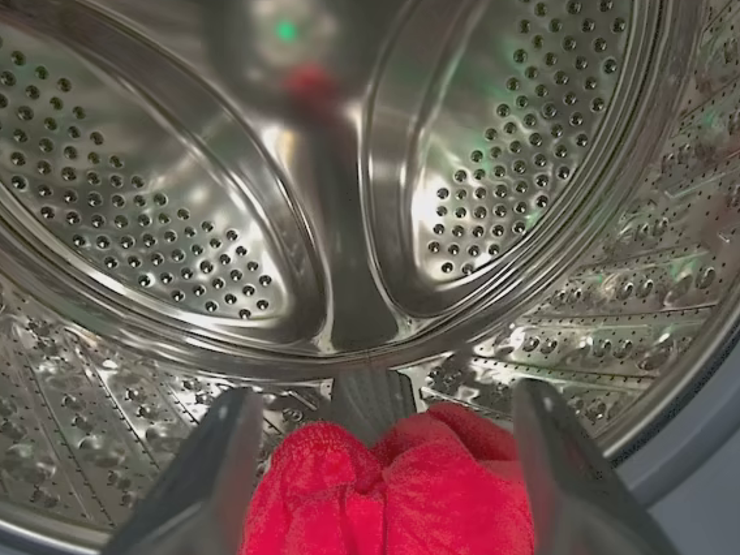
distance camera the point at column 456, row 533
0.200 meters.

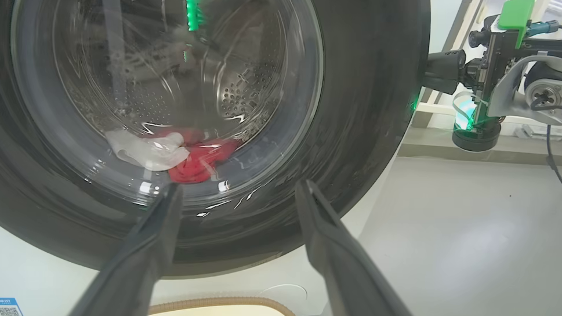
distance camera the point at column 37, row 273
0.340 meters.

